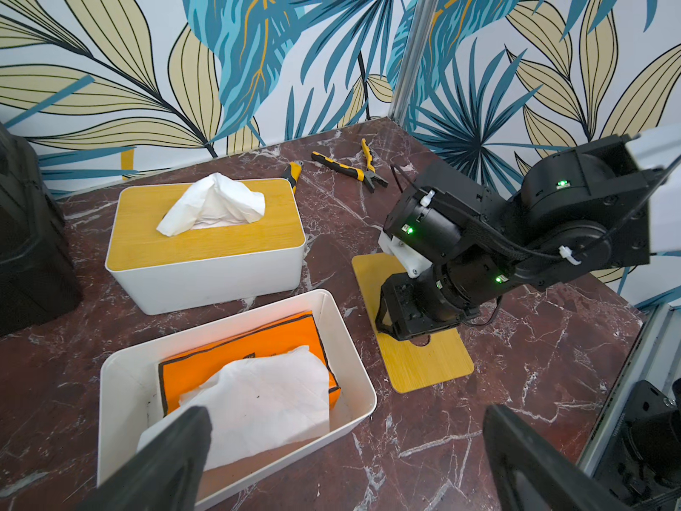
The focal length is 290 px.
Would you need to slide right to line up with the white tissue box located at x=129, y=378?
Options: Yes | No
No

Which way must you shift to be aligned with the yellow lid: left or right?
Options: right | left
left

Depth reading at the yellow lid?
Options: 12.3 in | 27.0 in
12.3 in

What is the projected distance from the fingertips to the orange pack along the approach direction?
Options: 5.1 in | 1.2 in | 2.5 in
5.1 in

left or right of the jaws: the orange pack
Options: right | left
left

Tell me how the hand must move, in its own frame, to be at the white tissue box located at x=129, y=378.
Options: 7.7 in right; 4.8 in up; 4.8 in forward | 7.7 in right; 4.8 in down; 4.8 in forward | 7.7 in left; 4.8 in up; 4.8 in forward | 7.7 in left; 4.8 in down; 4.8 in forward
7.7 in left; 4.8 in down; 4.8 in forward

